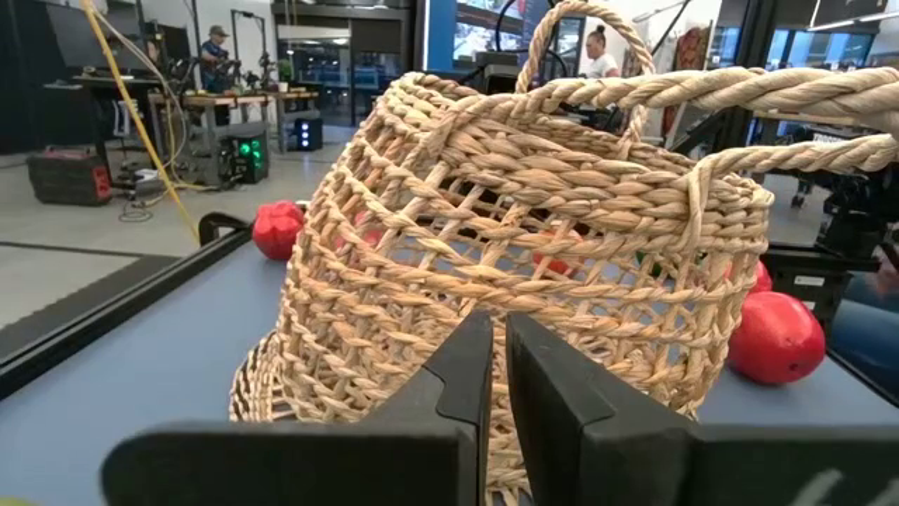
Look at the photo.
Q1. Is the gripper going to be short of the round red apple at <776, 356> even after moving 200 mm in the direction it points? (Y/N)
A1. Y

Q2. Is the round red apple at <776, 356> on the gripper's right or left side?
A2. right

